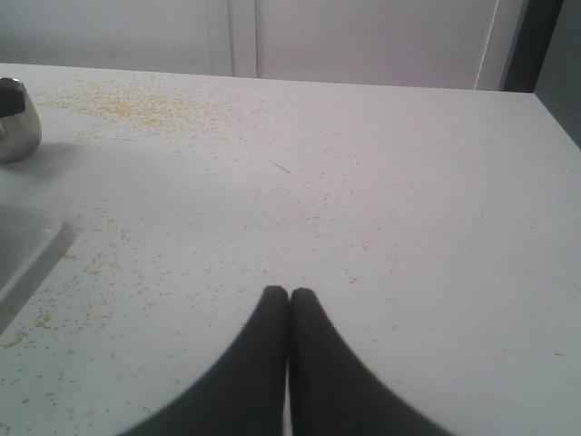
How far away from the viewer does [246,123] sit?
0.570 m

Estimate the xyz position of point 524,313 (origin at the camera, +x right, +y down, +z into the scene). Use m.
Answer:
(0.166, 0.082, 0.319)

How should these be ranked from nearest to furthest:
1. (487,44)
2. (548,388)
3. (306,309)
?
(306,309), (548,388), (487,44)

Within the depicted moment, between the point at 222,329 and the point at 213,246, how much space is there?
0.286 ft

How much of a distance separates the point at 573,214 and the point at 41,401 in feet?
1.451

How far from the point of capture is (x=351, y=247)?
0.376m

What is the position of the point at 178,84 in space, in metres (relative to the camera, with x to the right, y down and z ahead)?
(-0.169, -0.173, 0.685)

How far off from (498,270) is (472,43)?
1.907ft

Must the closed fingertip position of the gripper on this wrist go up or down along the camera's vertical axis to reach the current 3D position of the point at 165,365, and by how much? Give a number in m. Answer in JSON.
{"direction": "down", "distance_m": 0.075}

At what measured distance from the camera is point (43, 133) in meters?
0.555

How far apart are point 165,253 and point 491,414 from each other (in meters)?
0.258

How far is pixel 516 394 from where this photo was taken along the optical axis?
0.269 meters

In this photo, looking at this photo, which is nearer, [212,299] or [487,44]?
[212,299]

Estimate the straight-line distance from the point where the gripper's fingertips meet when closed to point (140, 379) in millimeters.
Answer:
202

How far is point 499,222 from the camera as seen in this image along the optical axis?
1.317 feet

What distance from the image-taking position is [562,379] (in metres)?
0.277

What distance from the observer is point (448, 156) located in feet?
1.628

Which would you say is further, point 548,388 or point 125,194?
point 125,194

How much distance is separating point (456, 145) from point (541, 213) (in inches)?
5.24

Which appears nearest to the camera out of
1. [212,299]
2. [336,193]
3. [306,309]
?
[306,309]

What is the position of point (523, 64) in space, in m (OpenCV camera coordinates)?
(0.423, -0.240, 0.816)

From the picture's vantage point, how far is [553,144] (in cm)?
51.4

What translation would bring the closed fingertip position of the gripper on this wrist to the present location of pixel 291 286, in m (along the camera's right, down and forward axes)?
(0.002, 0.036, 0.221)

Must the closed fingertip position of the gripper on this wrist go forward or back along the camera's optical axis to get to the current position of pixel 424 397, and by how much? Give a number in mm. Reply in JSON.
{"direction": "forward", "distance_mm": 148}

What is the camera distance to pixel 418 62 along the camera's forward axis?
0.840 m

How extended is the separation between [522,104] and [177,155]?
1.495ft

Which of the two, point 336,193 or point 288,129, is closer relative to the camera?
point 336,193
